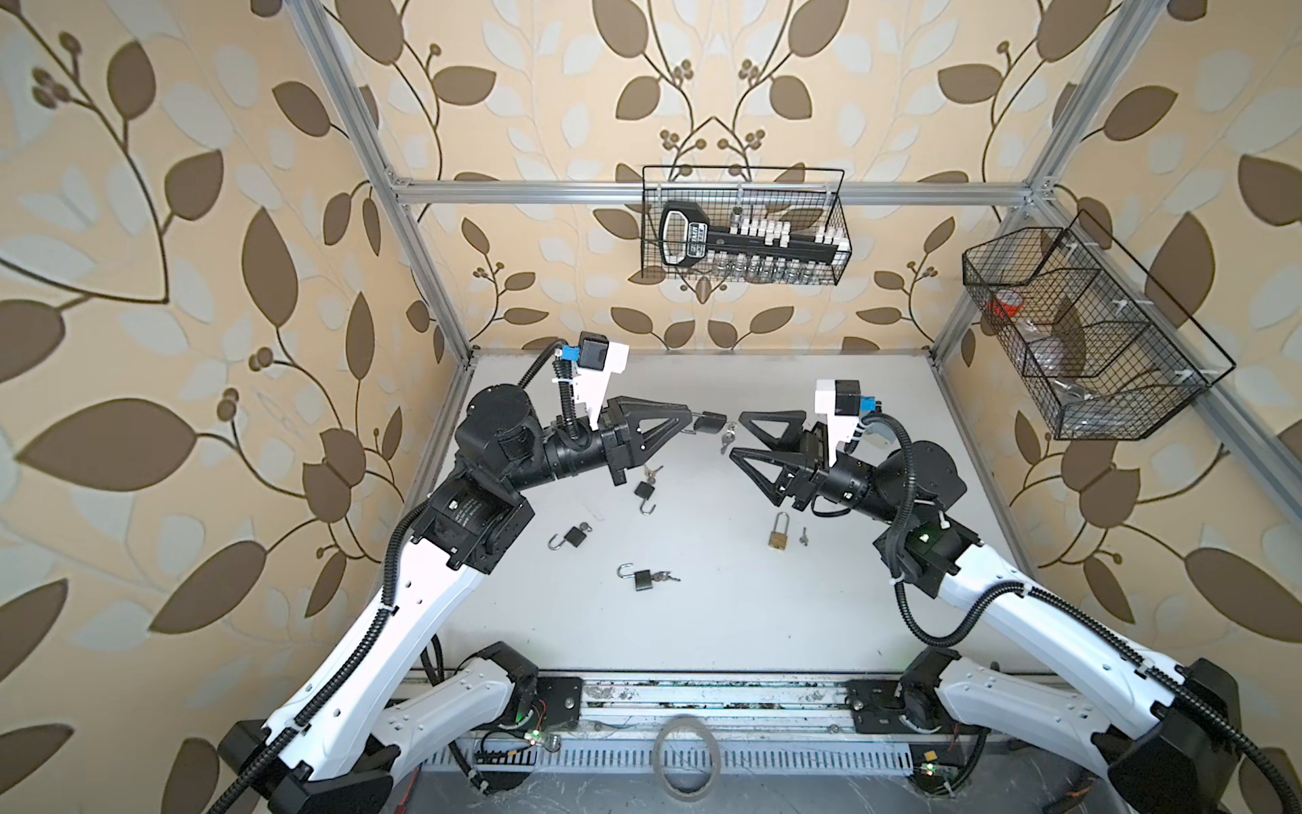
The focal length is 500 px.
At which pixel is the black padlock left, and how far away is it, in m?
(574, 536), 0.932 m
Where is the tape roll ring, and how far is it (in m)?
(685, 721), 0.742 m
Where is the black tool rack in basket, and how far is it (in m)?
(745, 245), 0.865 m
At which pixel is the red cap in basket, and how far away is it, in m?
(1008, 303), 0.892 m
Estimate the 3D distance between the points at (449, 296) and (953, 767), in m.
1.267
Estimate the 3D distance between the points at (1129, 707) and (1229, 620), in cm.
37.2
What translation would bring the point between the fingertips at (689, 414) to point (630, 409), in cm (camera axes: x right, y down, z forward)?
-6.2, -0.6, -3.6
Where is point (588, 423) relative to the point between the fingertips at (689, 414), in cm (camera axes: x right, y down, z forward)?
-10.2, 0.8, -5.1
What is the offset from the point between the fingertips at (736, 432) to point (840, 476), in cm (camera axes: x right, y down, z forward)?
11.2, 4.7, -3.1
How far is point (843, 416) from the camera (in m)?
0.525
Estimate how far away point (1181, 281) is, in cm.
67.7
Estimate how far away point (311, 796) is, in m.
0.357
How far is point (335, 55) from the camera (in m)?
0.773
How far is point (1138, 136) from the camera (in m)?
0.741
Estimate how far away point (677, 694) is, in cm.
77.1
